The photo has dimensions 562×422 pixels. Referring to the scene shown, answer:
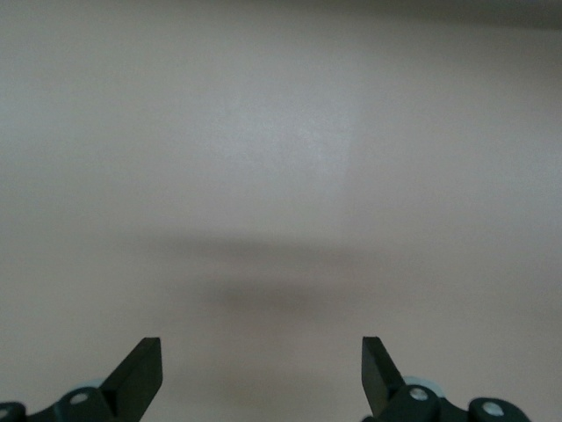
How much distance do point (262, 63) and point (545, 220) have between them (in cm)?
51.8

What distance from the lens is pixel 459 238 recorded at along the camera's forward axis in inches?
21.52

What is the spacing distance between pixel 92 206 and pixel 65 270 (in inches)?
4.42

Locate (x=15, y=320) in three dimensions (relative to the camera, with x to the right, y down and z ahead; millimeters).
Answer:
(-428, 168, 538)

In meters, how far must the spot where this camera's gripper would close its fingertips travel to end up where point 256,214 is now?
0.38

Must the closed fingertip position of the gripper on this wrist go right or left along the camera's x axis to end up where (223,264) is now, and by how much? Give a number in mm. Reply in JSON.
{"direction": "left", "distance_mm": 85}

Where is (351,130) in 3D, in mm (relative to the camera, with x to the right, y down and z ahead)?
(105, -131, 527)

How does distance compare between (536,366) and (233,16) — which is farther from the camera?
(536,366)

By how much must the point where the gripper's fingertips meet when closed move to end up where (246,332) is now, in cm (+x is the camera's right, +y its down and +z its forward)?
(-5.0, 12.9, 38.6)

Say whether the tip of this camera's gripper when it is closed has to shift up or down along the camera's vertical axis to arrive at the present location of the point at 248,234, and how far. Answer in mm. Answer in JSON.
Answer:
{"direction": "up", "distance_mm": 32}

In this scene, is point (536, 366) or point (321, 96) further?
point (536, 366)

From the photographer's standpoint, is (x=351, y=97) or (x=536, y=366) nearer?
(x=351, y=97)

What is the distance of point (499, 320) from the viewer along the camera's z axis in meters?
0.56

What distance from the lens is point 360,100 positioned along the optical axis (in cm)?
52.4

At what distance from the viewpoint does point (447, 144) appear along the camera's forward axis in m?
0.53

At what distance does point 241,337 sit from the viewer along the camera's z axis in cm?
55.1

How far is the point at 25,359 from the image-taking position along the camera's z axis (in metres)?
0.54

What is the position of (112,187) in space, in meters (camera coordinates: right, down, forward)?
(-0.265, -0.042, 0.525)

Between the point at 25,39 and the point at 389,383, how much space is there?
65.4 cm

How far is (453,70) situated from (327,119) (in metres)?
0.21

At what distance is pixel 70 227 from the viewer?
52.9cm

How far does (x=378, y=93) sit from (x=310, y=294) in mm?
333

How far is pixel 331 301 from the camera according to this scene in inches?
21.63

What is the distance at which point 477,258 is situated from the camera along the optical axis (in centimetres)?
55.0

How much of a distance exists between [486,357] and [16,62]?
875 mm
